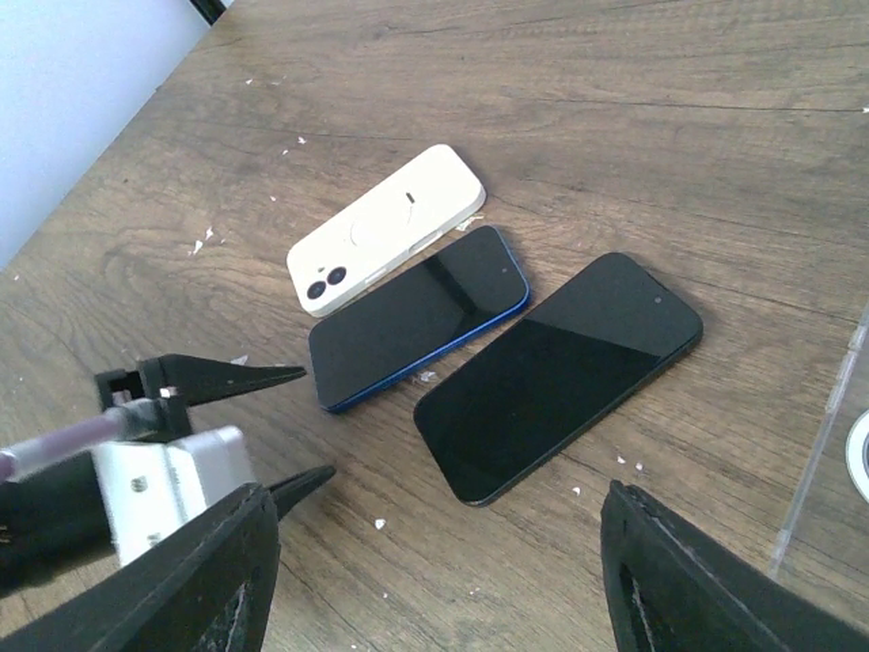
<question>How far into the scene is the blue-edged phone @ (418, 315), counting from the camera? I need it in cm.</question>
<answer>about 33 cm</answer>
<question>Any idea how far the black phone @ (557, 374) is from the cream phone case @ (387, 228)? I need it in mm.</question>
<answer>about 168 mm</answer>
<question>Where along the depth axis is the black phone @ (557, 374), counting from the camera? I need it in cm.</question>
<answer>about 27 cm</answer>
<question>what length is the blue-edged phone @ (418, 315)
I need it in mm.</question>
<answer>about 146 mm</answer>
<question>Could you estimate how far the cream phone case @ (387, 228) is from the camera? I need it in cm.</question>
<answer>about 37 cm</answer>
